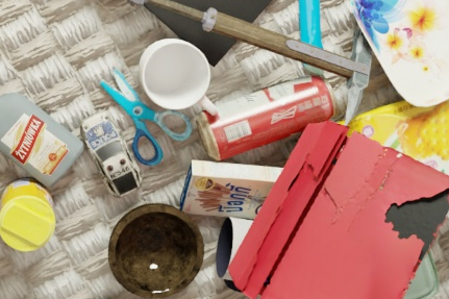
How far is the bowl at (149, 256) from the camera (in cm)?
121.6
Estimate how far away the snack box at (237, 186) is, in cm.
121.1
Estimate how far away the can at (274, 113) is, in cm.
119.7
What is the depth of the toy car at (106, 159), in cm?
119.7
